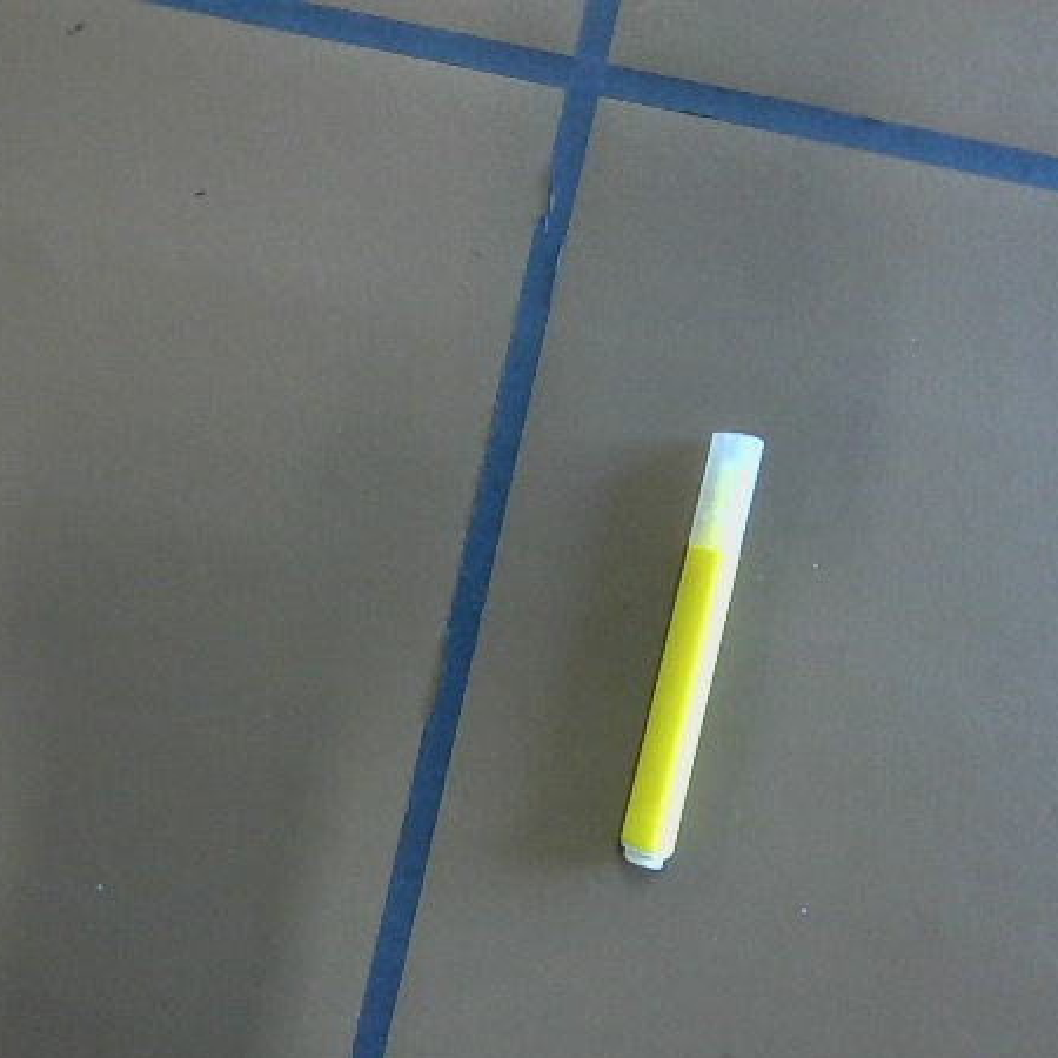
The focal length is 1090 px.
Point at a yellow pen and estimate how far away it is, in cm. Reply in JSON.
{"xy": [673, 730], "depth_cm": 32.6}
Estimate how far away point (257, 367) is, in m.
0.34
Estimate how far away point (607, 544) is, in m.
0.34
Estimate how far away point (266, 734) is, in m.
0.34
